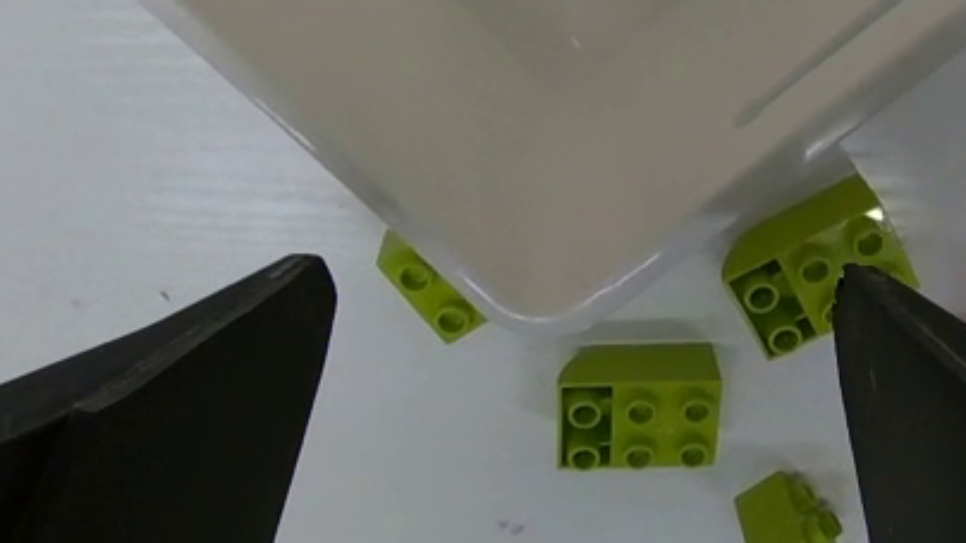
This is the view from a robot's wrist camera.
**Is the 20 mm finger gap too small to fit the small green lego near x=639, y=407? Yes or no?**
Yes.

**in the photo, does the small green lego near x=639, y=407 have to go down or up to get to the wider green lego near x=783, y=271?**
up

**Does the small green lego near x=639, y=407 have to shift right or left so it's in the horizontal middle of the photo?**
left

